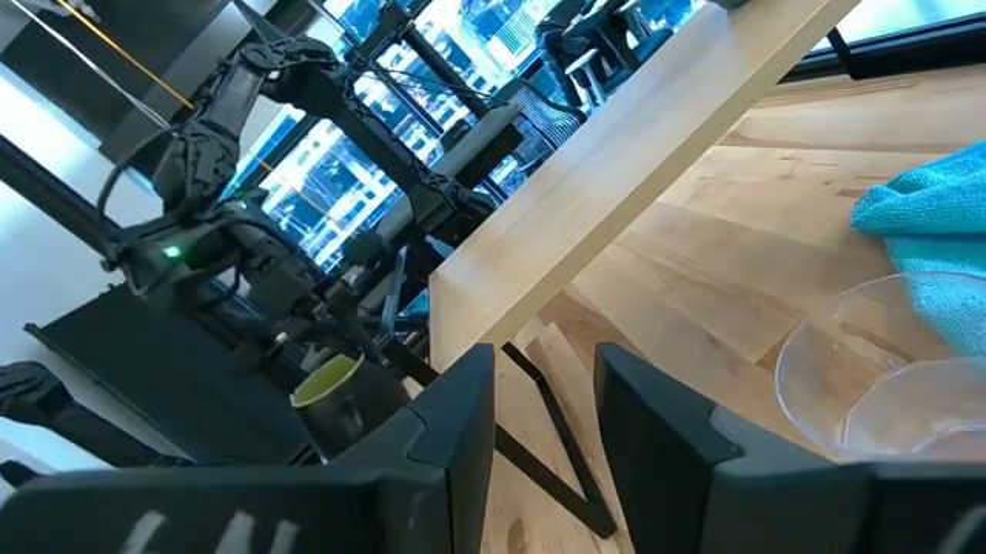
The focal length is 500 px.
Question: Tell me how far into the scene the turquoise cloth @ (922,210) sits, measured from the camera.
Answer: 10.3 inches

Question: Left/right offset of the turquoise cloth with respect to the end effector?
Answer: right: 8.3 inches

